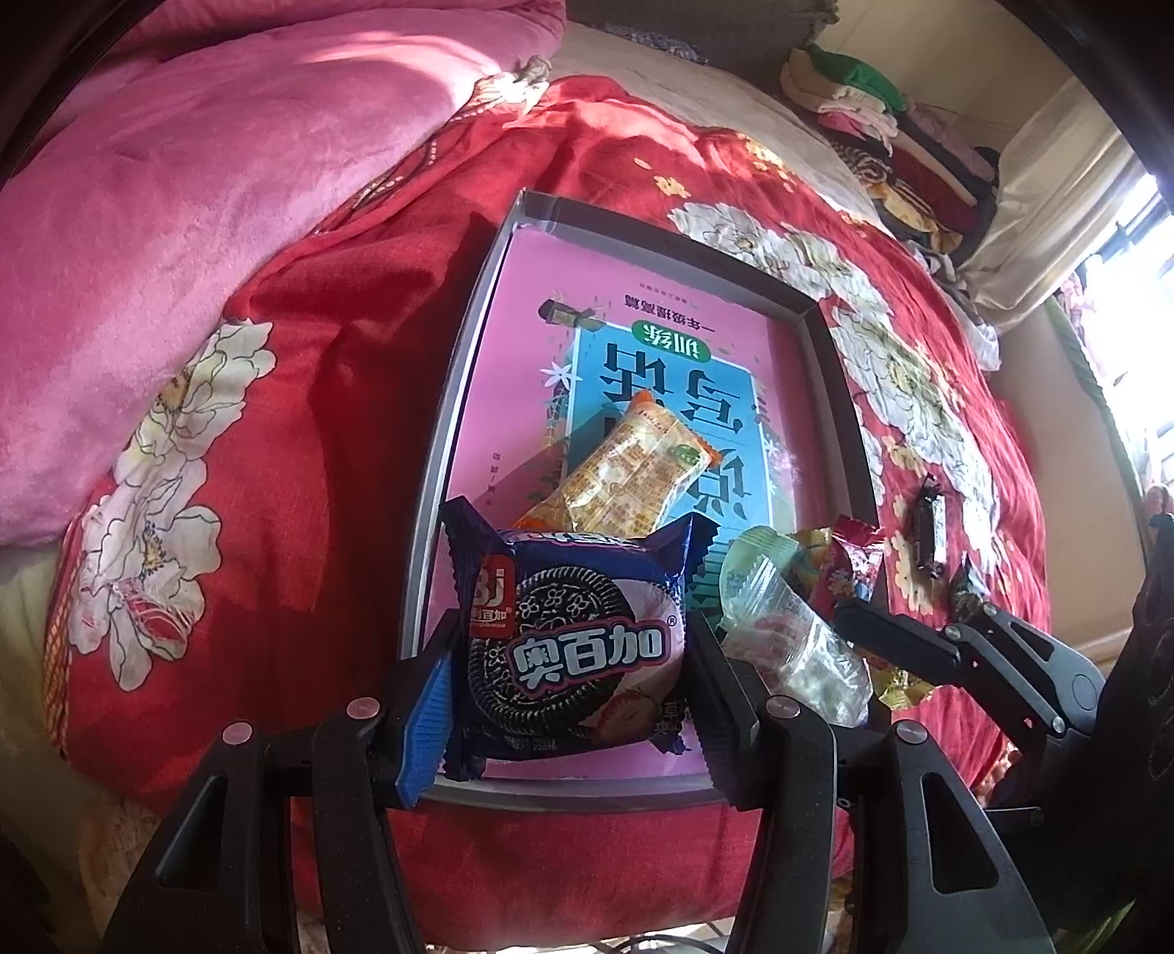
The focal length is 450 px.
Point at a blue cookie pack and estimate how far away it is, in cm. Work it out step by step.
Position in the image: (572, 647)
Edges: (463, 638), (684, 635)
Size in the image = sqrt((684 - 463)**2 + (638 - 635)**2) = 221 px
Actual size ~ 5.0 cm
Distance from the camera = focal length * actual size / size in the image = 450 * 5.0 / 221 = 10.2 cm
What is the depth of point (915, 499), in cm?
27.1
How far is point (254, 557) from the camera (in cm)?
14.7
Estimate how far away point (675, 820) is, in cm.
15.6
